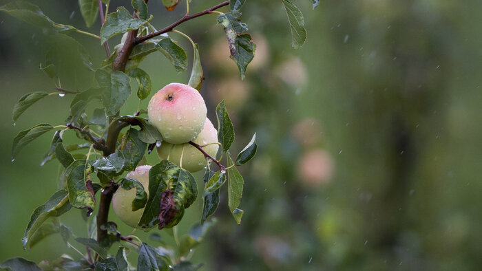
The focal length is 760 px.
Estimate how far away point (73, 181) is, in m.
0.764
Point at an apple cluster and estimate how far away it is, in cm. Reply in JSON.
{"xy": [174, 146], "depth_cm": 83.3}
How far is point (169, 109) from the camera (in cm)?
80.8
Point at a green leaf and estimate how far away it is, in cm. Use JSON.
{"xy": [235, 190], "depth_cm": 80.2}
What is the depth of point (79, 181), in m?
0.768
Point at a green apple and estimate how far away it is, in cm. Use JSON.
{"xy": [191, 151], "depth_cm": 83.5}
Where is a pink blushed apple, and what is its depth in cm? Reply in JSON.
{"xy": [177, 113], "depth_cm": 80.0}
